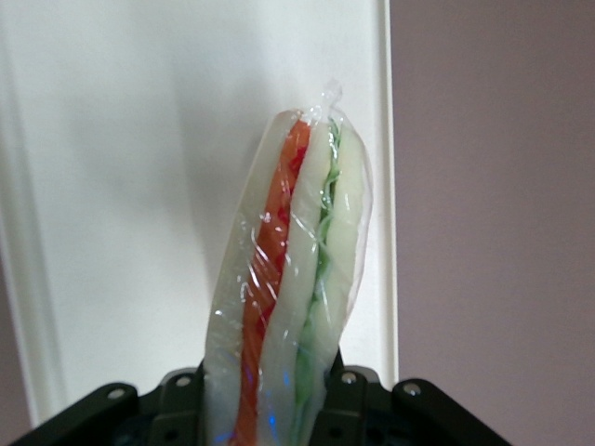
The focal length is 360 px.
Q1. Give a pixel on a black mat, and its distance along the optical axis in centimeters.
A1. I'd need a view that shows the black mat, and this one doesn't.

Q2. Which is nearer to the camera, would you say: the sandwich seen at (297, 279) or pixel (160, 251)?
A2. the sandwich seen at (297, 279)

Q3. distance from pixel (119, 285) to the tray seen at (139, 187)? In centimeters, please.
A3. about 7.3 cm

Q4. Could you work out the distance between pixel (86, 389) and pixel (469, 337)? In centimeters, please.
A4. about 29.6 cm

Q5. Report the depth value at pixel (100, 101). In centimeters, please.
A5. about 23.7 cm

